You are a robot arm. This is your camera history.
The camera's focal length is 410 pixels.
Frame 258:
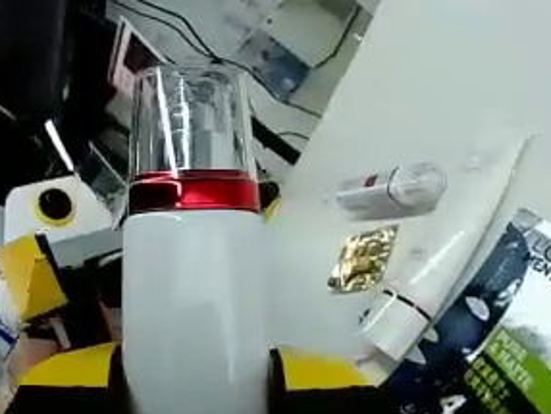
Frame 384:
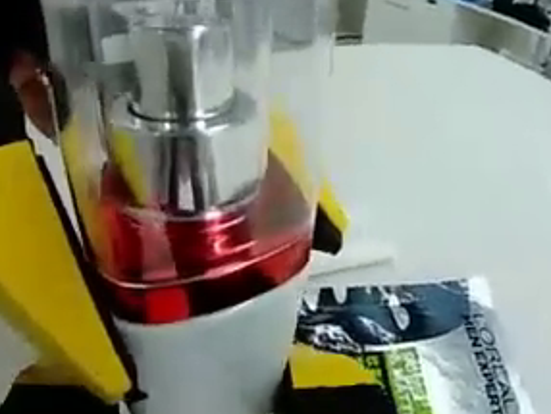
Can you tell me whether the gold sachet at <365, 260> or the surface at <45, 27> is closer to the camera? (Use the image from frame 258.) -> the gold sachet at <365, 260>
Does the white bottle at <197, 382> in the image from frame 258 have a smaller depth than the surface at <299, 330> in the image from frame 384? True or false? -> true
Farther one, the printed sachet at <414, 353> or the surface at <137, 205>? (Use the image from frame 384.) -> the printed sachet at <414, 353>
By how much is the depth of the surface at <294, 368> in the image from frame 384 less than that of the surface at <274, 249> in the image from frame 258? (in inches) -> 17 inches
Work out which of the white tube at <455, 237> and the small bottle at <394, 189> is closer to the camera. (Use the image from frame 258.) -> the white tube
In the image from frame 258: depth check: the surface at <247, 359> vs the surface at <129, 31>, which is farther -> the surface at <129, 31>
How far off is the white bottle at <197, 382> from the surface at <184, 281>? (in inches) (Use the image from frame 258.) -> 1 inch
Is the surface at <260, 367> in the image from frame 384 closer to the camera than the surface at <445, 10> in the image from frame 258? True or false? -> true
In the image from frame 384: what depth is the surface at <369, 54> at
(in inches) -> 25 inches
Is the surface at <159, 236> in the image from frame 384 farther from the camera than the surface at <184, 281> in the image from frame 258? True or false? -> false
